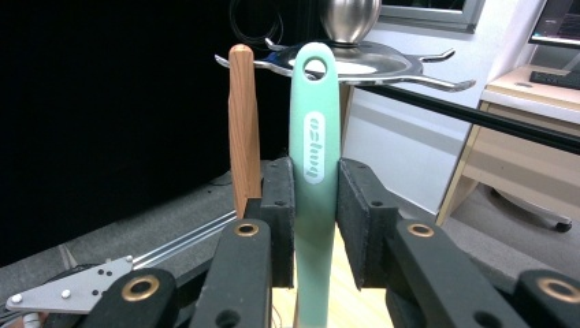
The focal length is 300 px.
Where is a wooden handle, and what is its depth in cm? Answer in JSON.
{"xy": [244, 131], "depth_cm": 17.3}
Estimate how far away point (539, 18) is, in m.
1.261
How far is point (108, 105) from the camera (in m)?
1.089
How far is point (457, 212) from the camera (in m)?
1.595
